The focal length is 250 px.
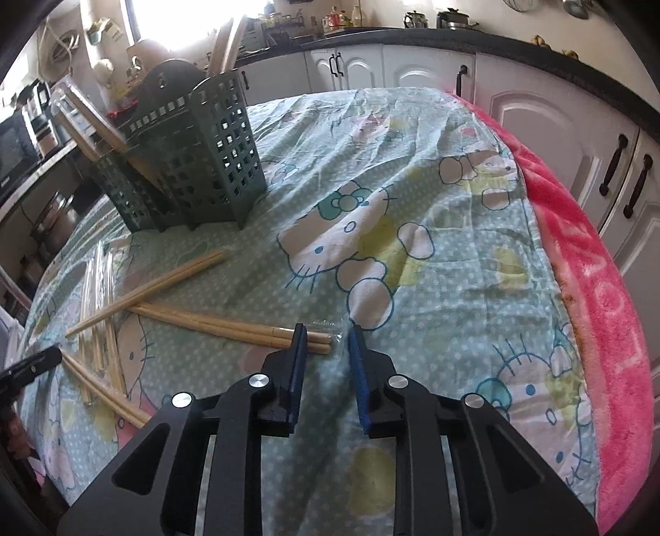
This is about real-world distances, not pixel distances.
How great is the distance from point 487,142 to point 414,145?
96 mm

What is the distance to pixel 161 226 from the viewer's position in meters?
0.222

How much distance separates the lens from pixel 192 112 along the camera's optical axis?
122 millimetres

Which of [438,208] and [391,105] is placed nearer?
[438,208]

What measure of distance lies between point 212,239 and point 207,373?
116 millimetres

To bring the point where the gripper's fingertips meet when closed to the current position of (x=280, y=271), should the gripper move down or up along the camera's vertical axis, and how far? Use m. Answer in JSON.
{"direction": "up", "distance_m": 0.036}

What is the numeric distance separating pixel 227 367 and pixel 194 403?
62mm

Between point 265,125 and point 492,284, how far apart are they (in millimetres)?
397

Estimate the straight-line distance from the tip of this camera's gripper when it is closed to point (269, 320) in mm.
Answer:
36

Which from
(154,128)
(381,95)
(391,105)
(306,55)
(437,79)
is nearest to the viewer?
(154,128)

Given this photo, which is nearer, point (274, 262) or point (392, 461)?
point (392, 461)

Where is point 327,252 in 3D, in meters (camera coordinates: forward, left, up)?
(0.160, 0.000, 0.012)

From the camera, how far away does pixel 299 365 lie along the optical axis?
9.2cm

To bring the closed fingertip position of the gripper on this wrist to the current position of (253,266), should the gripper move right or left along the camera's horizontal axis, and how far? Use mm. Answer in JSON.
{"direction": "left", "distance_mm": 51}

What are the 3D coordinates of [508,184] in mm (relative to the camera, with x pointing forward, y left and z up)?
(180, -167, 80)

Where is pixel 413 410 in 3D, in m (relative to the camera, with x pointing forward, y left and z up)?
(0.063, -0.025, -0.041)

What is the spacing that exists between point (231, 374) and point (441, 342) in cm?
11.1

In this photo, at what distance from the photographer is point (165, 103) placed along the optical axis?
0.176m

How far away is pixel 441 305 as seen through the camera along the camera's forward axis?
12.8 centimetres

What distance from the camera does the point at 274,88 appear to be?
119.9 centimetres

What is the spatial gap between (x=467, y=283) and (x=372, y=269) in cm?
5.9

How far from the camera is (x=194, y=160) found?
15.6cm

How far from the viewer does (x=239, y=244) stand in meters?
0.185

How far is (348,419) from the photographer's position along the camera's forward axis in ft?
0.325

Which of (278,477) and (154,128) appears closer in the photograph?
(278,477)

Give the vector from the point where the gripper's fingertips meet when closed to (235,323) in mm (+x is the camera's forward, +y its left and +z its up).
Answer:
(9, 54, 6)

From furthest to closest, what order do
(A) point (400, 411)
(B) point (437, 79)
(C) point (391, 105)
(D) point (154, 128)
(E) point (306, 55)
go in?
(E) point (306, 55), (B) point (437, 79), (C) point (391, 105), (D) point (154, 128), (A) point (400, 411)
